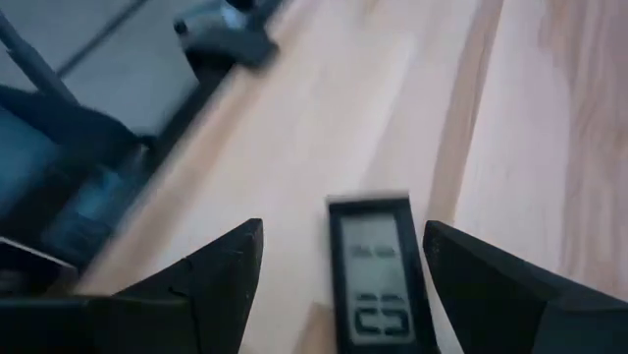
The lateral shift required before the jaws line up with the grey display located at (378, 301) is 12mm to the right.
